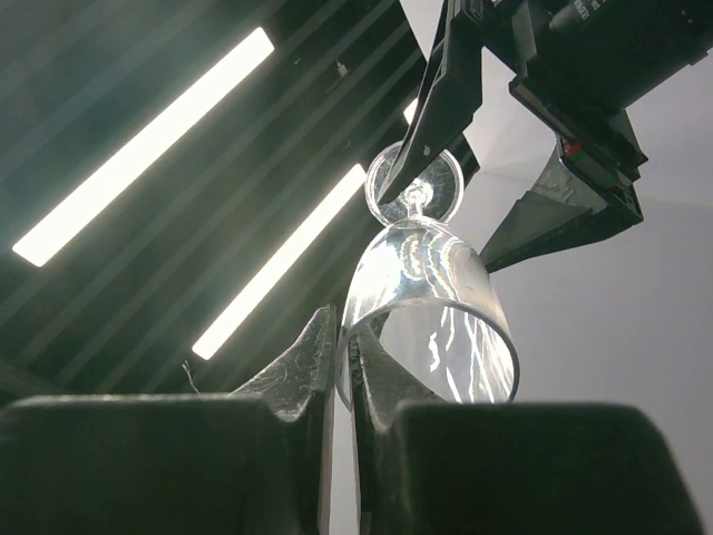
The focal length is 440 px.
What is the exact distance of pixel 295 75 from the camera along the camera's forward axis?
178.7cm

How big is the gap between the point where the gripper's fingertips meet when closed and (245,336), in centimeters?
199.5

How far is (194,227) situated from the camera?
5.430 ft

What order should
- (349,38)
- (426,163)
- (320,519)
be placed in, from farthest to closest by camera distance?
1. (349,38)
2. (426,163)
3. (320,519)

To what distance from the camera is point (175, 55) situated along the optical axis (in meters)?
1.413

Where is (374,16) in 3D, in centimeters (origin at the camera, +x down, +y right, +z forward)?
(-117.0, 12.2, 199.3)

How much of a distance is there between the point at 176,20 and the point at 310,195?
90.3 cm

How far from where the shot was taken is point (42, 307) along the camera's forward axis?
4.487 ft

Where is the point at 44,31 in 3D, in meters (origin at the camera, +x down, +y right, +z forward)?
(-0.642, -0.819, 1.162)

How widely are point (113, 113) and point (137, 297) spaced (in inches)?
24.64

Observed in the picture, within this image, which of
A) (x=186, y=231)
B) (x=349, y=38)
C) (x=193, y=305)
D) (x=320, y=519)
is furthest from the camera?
(x=349, y=38)

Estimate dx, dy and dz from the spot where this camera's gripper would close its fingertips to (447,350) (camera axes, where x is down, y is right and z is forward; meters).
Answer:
(0.010, 0.038, 0.009)

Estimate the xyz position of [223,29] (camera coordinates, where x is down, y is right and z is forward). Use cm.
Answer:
(-83.9, -43.5, 150.7)

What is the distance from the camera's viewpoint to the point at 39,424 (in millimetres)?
33

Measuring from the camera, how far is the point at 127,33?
129.8 cm

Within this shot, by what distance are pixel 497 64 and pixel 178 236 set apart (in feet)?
4.250

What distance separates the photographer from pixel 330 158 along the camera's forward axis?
2116mm

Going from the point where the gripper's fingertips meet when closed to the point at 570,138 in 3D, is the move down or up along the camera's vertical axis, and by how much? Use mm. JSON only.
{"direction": "up", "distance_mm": 77}

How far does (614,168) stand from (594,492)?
0.212 meters

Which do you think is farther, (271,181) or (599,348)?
(271,181)

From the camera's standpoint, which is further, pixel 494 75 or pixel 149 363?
pixel 149 363

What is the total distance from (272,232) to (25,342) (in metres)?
1.000

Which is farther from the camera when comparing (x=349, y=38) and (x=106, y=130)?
(x=349, y=38)

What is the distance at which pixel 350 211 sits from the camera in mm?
2328

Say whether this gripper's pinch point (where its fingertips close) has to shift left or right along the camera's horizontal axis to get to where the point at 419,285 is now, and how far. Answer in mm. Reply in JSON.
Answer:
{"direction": "right", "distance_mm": 24}

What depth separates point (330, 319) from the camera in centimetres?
13.9

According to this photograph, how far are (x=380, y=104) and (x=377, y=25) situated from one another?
14.83 inches
